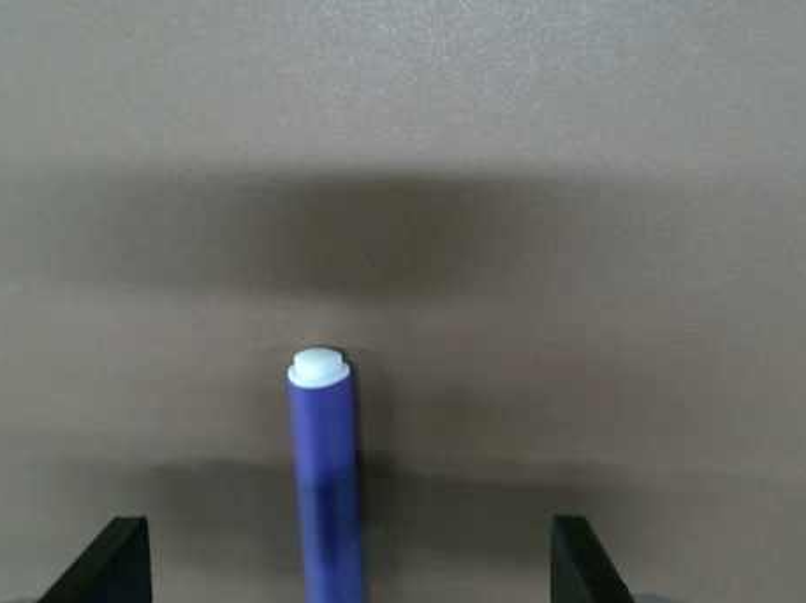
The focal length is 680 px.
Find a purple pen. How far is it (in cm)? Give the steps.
Location: (321, 382)
Endpoints: (301, 521), (357, 517)
Apparent span = sqrt((357 - 301)^2 + (521 - 517)^2) = 56 px
Real span: about 1.4 cm
Depth = focal length * real span / apparent span = 680 * 1.4 / 56 = 17.0 cm
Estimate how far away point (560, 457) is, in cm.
17.5
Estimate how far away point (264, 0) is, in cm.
15.1
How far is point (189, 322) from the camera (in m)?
0.17
